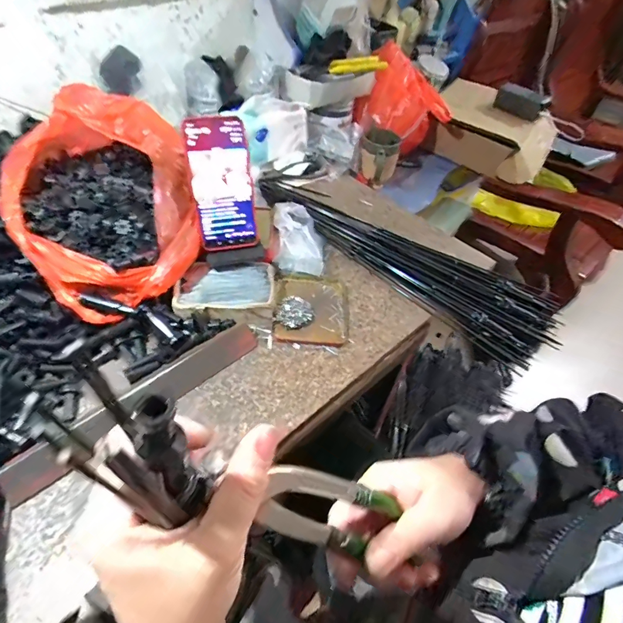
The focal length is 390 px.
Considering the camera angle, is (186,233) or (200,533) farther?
(186,233)

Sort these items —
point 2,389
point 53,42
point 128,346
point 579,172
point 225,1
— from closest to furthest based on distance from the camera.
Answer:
point 2,389 → point 128,346 → point 53,42 → point 225,1 → point 579,172

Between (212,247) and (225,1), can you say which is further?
(225,1)

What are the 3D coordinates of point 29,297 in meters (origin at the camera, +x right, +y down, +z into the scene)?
(-0.344, -0.017, 0.476)

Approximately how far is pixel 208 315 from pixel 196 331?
25 mm

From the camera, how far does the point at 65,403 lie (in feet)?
1.409

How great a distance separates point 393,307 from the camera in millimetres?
584

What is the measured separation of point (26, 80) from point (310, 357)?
673mm

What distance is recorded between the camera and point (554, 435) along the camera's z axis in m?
0.303

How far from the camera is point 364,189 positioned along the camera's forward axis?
2.672 ft

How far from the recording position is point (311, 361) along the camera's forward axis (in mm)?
502

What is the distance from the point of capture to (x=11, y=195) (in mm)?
462

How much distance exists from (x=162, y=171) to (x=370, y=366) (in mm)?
371

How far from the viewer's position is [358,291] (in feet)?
1.965

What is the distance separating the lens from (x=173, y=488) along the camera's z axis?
0.548ft

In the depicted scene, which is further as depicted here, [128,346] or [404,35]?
[404,35]

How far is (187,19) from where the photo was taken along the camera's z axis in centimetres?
72.8

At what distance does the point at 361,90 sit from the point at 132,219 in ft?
1.932

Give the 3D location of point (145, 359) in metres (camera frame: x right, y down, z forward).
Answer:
(-0.201, 0.058, 0.473)

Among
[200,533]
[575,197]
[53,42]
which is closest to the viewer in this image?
[200,533]

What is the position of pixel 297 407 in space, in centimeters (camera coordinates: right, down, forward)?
(-1.7, 11.3, 46.2)

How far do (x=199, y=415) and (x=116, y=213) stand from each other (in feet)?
0.917

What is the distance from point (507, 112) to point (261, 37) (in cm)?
68.3
